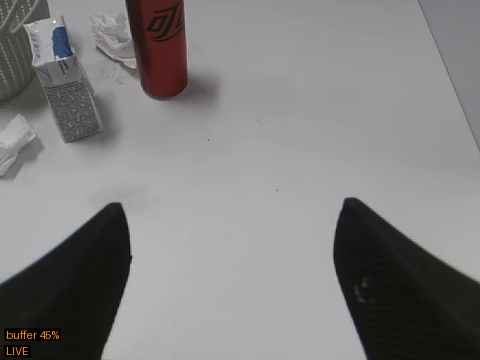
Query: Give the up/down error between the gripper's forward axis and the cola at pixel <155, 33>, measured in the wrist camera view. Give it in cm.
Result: up 1.4
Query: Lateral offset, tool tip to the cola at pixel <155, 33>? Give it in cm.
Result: left 7.6
